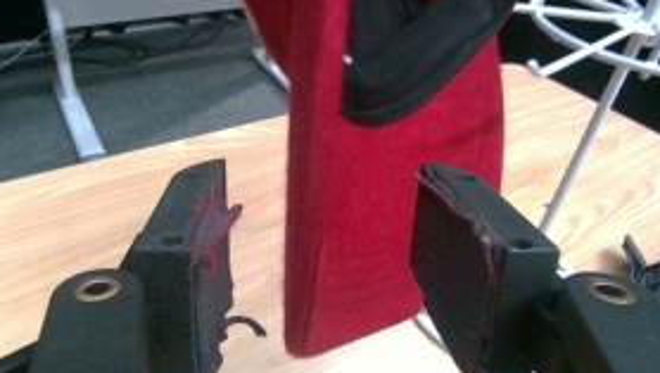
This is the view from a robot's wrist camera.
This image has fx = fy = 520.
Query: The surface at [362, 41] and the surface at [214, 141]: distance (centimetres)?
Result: Around 30.2 centimetres, point to point.
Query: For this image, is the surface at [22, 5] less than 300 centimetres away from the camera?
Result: Yep
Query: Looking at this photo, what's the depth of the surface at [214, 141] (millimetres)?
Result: The depth is 484 millimetres.
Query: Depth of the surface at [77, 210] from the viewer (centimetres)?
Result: Around 38.2 centimetres.
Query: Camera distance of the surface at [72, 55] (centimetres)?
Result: Close to 183.9 centimetres.
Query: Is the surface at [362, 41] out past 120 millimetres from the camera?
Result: Yep
